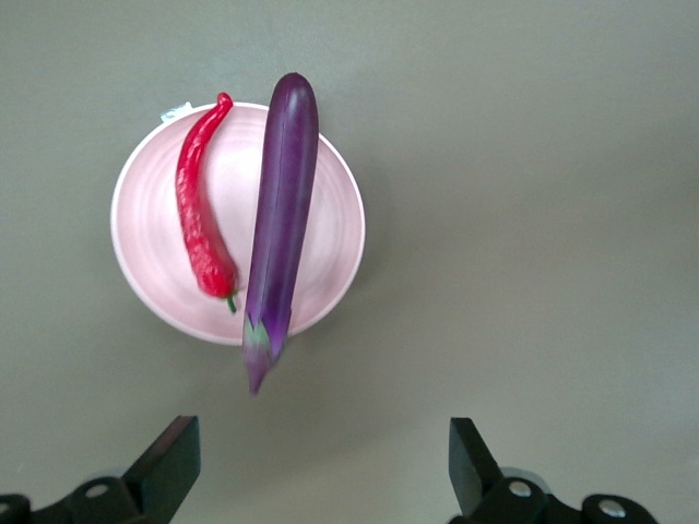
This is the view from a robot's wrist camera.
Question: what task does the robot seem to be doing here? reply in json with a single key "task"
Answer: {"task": "picking up or placing vegetables on a plate"}

Question: Say whether the arm needs to shift left or right to align with the plate at (146, 235). Reply in plain English.
Answer: I'd say left.

Question: how much further forward from the jaw tips to the plate at (146, 235)
Answer in cm. Reply in plain English.
Answer: 18.1 centimetres in the pointing direction.

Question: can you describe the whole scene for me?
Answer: a pink plate sits on a plain grey-green surface with a red chili and a long purple eggplant lying on it. the eggplant hangs over the edge of the plate. two black gripper fingers show at the bottom of the view, and the rest of the surface is empty.

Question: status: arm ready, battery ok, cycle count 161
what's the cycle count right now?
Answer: the cycle count is 161.

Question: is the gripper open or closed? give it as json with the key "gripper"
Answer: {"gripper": "open"}

Question: How much should the claw move across and up or down to aim at the chili at (197, 207), in cm? Reply in plain English.
Answer: The offset is 11.0 centimetres left and 9.3 centimetres up.

Question: Are my finger tips less than 10 centimetres off from the eggplant at (282, 212)?
Answer: No.

